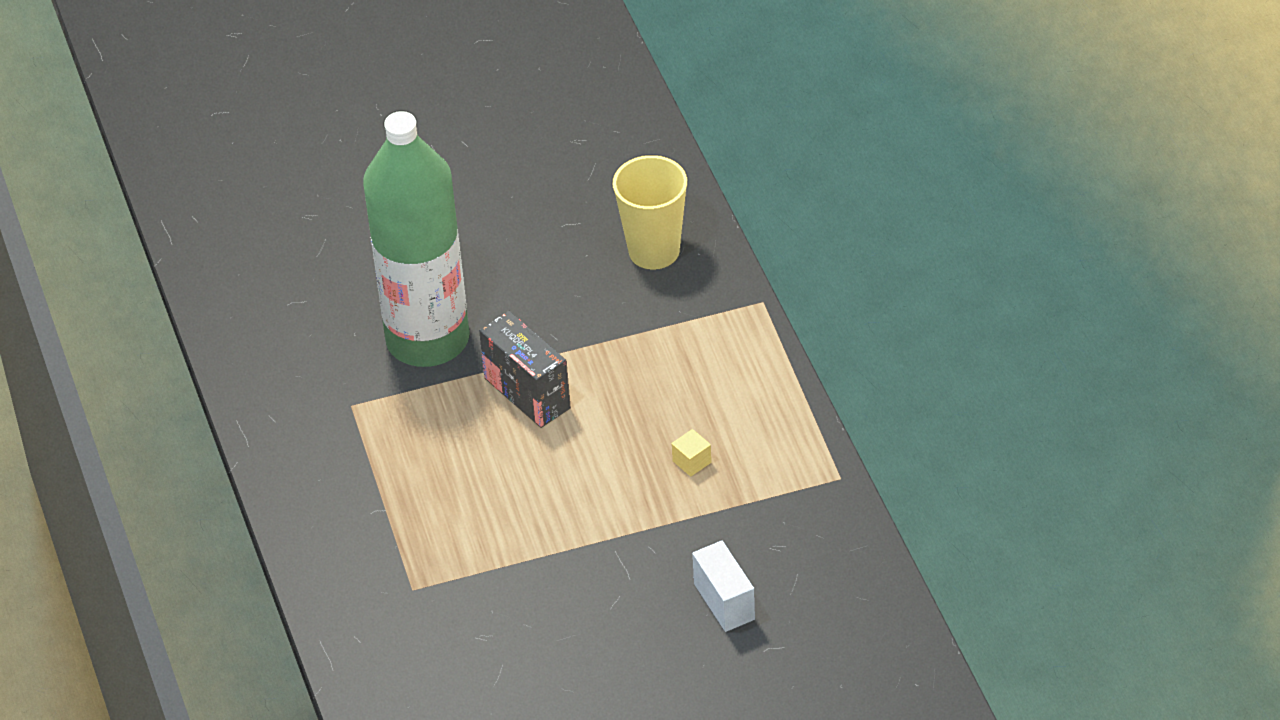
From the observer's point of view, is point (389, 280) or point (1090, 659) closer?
point (389, 280)

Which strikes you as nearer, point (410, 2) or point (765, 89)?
point (410, 2)

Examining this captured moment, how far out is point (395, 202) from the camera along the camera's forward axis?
3821 mm

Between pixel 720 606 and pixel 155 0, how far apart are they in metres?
1.113

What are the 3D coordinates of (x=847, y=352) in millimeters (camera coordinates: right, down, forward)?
(272, -10, 5069)

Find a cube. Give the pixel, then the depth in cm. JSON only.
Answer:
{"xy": [691, 453], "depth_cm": 386.5}

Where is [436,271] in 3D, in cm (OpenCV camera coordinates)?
(-20.5, -8.9, 389.7)

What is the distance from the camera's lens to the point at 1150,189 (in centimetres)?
524.1

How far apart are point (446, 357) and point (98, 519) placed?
528 millimetres

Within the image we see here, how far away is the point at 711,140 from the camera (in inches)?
210.27

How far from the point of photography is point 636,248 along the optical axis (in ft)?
13.295

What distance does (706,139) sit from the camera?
5343mm

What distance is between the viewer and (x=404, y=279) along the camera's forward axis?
3.899m

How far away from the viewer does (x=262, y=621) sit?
4.814 meters

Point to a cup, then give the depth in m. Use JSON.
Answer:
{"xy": [651, 209], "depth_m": 3.989}

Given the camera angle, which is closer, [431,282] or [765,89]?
[431,282]

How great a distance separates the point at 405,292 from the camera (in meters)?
3.913

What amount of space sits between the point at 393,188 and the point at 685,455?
0.395 m

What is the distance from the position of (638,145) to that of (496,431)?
429 millimetres
